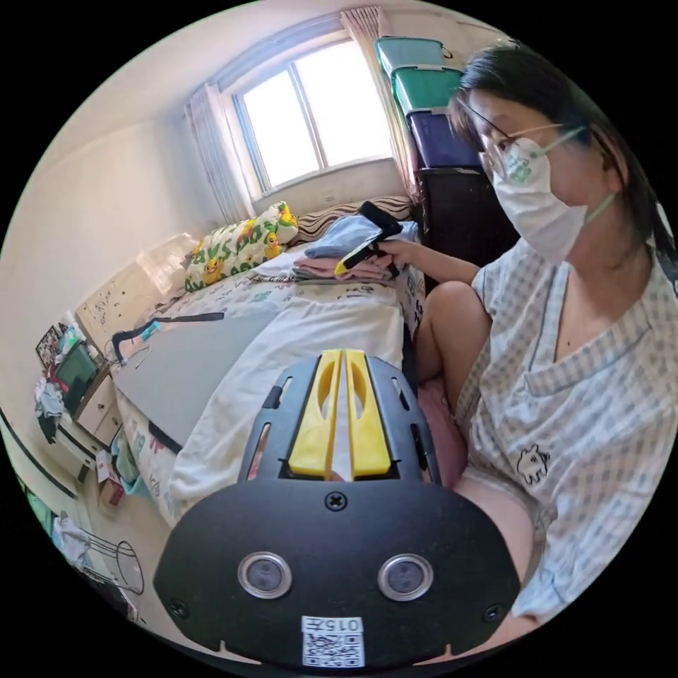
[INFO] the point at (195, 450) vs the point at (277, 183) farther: The point at (277, 183).
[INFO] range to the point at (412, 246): 0.496 meters.
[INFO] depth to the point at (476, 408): 0.423 meters.
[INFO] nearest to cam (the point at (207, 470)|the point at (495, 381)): The point at (207, 470).
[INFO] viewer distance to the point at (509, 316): 0.302 meters.
